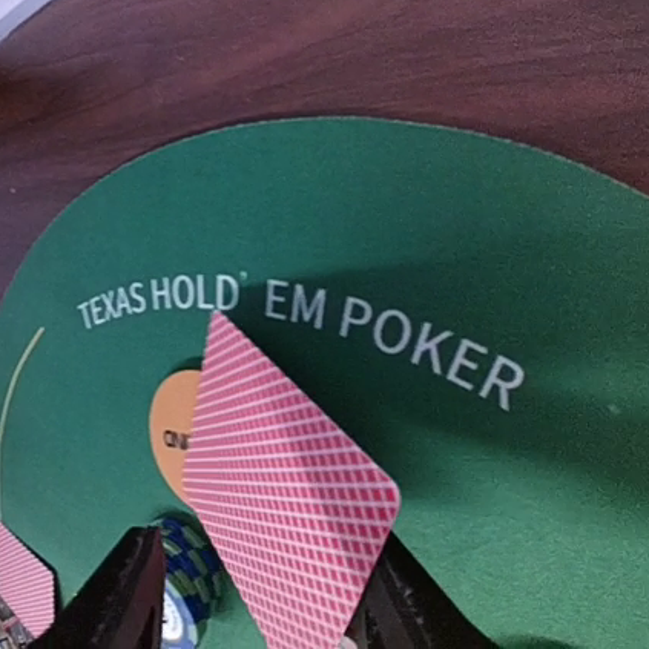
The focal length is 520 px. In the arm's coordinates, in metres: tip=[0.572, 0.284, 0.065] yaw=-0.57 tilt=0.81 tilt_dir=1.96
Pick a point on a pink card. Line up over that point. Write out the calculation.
Pink card: at (295, 507)
Going straight down, the gripper lands at: (289, 537)
Offset right in the image ≈ -0.001 m
Offset up in the image ≈ 0.005 m
Image right, in the arm's axes = (cos(yaw), sin(yaw)) = (cos(-0.57), sin(-0.57)) = (0.842, -0.540)
Image up, in the arm's axes = (-sin(yaw), cos(yaw)) = (0.540, 0.842)
Move = offset right · image right + offset up · image up = -0.001 · (0.842, -0.540) + 0.005 · (0.540, 0.842) = (0.002, 0.005) m
Goal = tip + move = (0.572, 0.284) + (0.002, 0.005) = (0.574, 0.289) m
Length of the move = √(0.002² + 0.005²) = 0.005 m
Lined up before moving (within 0.02 m)? 0.005 < 0.02, so yes
